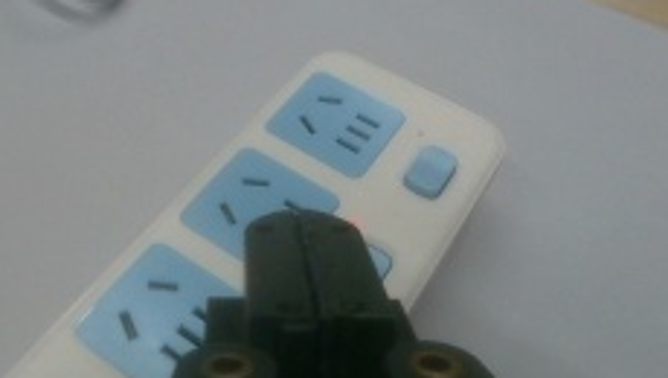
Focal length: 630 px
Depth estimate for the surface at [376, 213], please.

~18.1 centimeters.

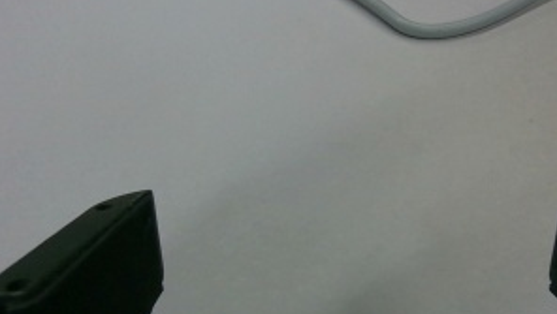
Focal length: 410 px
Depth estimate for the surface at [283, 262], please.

~16.2 centimeters.

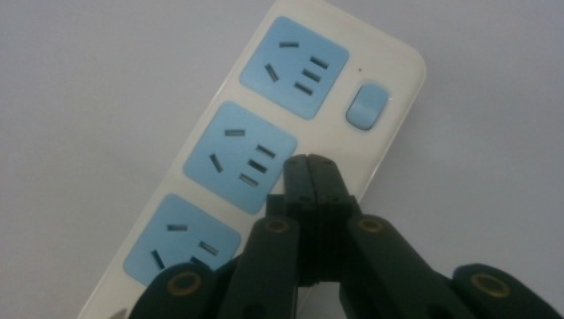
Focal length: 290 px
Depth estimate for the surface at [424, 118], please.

~14.2 centimeters.

